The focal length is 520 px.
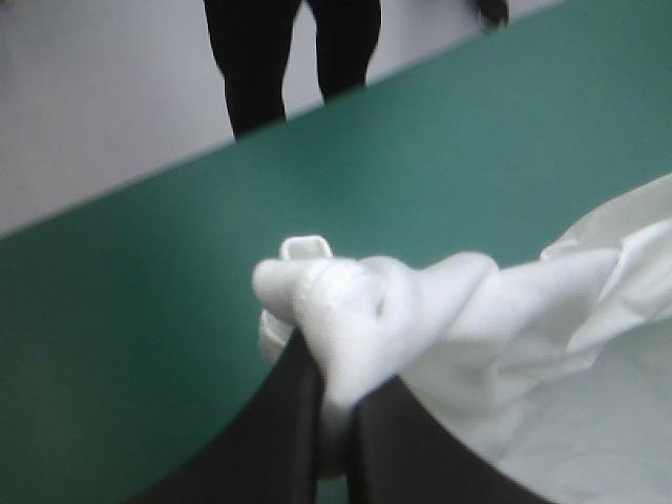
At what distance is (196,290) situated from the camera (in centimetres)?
56.6

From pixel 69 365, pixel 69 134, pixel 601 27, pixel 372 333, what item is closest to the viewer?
pixel 372 333

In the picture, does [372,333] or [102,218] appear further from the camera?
[102,218]

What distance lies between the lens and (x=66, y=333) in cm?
55.2

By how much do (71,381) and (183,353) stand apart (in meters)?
0.112

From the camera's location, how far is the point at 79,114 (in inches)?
70.43

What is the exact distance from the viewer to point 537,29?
70.8 cm

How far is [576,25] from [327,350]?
75.0 centimetres

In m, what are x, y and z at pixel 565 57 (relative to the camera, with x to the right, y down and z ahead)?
(0.304, -0.220, 0.681)

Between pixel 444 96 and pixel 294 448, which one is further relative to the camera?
pixel 444 96

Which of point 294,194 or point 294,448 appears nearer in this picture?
point 294,448

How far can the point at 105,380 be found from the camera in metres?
0.524

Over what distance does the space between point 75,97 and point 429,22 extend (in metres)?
1.259

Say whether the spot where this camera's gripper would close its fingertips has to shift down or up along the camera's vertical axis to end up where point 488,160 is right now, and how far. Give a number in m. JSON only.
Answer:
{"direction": "up", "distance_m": 0.110}

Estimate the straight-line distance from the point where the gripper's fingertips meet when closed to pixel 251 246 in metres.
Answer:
0.476

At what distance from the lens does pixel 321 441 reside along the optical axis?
0.098 metres

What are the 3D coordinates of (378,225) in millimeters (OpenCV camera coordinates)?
(53, -1, 587)

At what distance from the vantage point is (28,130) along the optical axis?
1765mm

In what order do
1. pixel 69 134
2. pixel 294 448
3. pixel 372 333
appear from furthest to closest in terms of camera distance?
pixel 69 134
pixel 372 333
pixel 294 448

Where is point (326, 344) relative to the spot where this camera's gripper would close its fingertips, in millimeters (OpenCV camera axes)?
(-3, -9, -21)

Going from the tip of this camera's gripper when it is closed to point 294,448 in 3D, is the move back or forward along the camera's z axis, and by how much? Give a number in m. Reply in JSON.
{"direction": "back", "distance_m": 0.049}

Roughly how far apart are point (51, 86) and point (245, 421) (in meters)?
2.108

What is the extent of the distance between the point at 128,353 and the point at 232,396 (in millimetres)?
121

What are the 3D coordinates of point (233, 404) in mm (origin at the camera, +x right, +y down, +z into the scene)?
(-94, 172, 502)

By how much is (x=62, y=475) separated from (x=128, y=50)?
175.5 centimetres

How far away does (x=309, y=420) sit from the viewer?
0.080 m

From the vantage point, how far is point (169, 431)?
0.496m
